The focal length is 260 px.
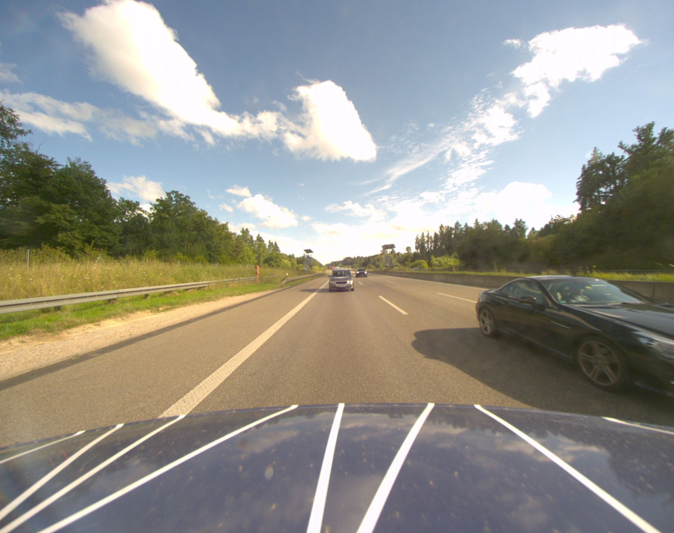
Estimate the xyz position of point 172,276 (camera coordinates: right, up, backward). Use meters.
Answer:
(-11.75, -0.75, -19.12)

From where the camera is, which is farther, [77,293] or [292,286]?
[292,286]

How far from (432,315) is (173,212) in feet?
250

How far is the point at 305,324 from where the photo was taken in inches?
326

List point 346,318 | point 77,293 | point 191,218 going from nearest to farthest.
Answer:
point 346,318 → point 77,293 → point 191,218

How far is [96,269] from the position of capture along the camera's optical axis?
46.0ft

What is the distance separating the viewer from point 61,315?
334 inches

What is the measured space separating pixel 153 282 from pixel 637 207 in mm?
46348

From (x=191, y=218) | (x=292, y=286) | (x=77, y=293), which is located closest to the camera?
(x=77, y=293)

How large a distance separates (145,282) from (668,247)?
149 ft

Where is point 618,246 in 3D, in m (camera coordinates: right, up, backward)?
(36.47, 2.57, -33.66)

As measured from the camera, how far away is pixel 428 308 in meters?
10.4

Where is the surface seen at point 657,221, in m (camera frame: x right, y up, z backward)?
(32.00, 4.44, -25.90)

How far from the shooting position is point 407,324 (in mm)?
7675

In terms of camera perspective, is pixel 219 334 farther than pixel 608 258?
No

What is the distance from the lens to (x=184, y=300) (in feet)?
43.0

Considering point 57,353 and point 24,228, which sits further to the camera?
point 24,228

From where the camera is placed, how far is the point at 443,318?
832 cm

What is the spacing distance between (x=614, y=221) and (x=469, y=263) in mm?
33307

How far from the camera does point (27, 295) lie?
9.98 metres

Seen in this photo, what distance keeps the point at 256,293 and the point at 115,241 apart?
30.7m

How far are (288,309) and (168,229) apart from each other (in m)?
64.2

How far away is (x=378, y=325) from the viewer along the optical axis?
7.66 m
